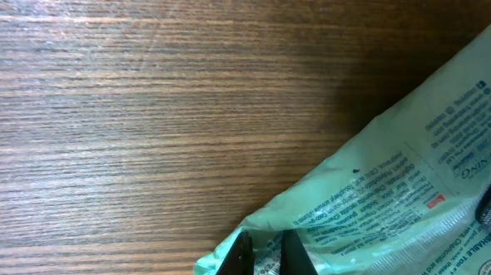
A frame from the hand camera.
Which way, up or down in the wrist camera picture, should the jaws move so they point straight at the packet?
Up
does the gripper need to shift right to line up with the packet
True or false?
True
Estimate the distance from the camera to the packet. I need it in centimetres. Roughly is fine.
Approx. 8 centimeters
